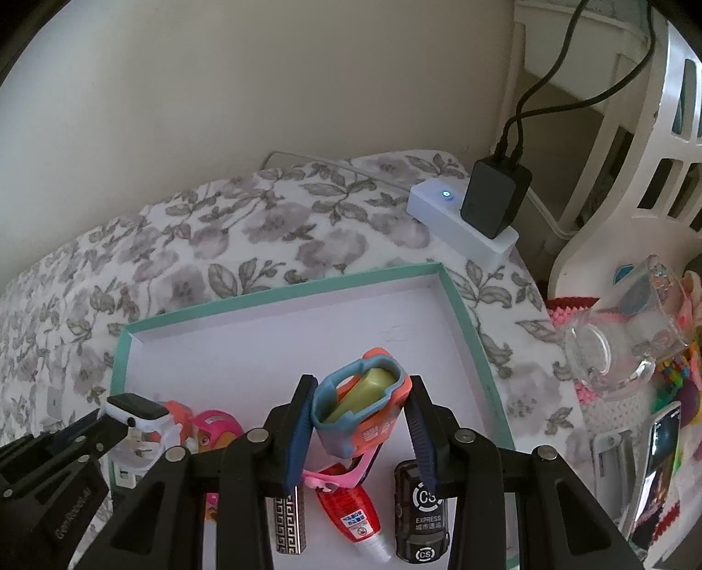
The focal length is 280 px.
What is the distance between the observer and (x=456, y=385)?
0.18 meters

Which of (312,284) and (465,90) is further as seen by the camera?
(465,90)

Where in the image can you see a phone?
(655,471)

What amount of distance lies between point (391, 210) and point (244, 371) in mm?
216

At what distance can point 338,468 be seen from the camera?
13.8 cm

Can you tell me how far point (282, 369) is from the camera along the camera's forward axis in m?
0.20

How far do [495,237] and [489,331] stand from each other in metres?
0.08

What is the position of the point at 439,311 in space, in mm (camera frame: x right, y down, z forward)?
(71, 20, 217)

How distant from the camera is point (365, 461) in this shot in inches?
5.09

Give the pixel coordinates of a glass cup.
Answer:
[627,334]

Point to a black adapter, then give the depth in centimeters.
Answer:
[494, 196], 19.9 centimeters

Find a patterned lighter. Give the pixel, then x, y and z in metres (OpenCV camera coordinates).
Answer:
[288,522], at (-0.038, 0.136, 0.117)

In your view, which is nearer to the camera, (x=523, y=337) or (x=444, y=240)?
(x=523, y=337)

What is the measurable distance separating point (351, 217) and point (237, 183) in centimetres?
18.6

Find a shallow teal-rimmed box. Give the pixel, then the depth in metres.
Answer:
(462, 306), 0.191 metres

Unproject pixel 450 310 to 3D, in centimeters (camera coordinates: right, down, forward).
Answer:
(7.6, 1.9, 20.7)

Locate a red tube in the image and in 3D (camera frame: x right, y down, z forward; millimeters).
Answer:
(355, 519), at (1, 131, 118)

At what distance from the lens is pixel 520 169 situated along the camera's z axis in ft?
0.61

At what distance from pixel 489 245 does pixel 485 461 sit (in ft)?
0.68

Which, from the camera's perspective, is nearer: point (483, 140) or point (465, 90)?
point (465, 90)

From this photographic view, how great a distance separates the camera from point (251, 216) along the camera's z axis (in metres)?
0.31

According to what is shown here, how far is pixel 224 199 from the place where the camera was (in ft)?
1.10

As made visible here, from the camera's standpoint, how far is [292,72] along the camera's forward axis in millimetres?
292
